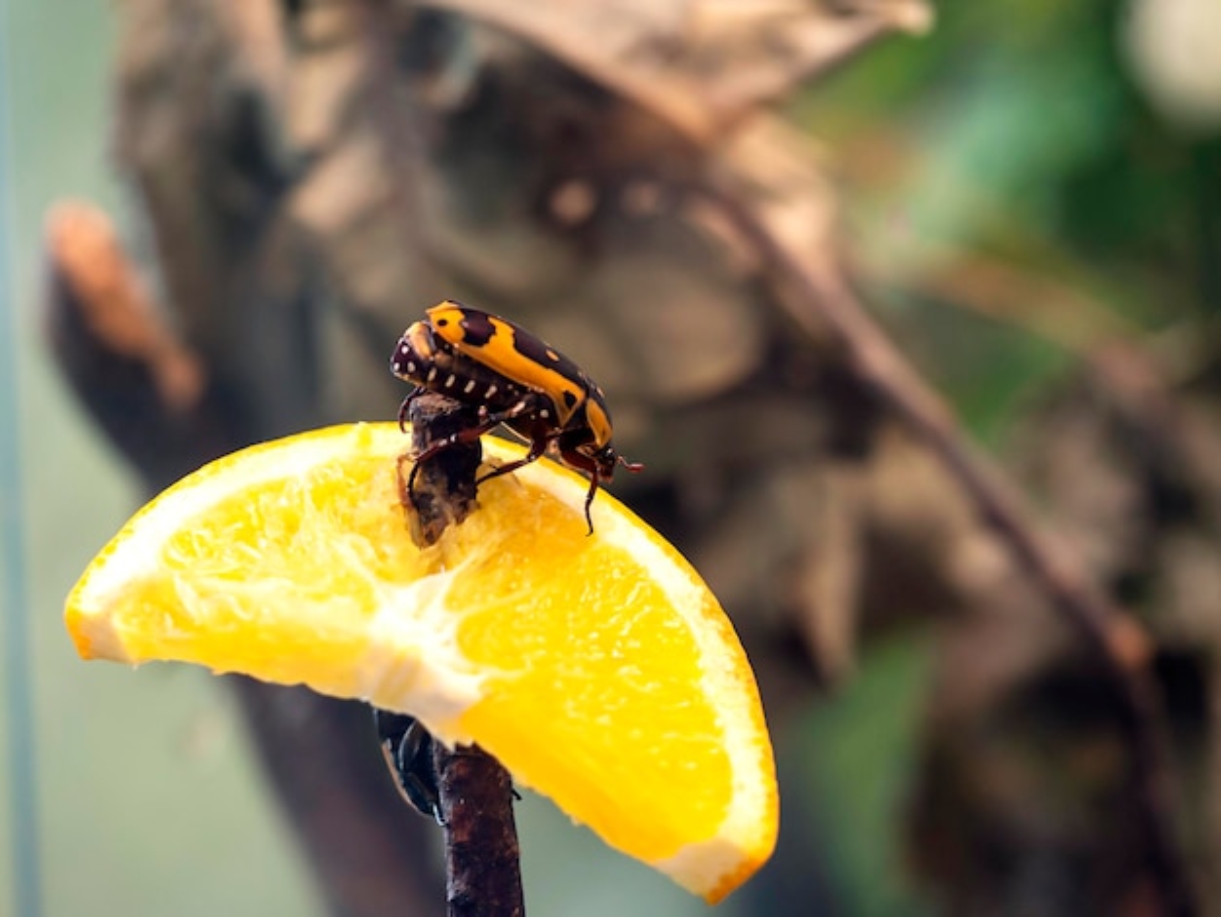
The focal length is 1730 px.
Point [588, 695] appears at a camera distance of 5.6 inches.
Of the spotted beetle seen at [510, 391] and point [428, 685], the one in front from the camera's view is point [428, 685].
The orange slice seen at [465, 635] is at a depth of 5.7 inches.
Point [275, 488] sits 6.1 inches from the camera.
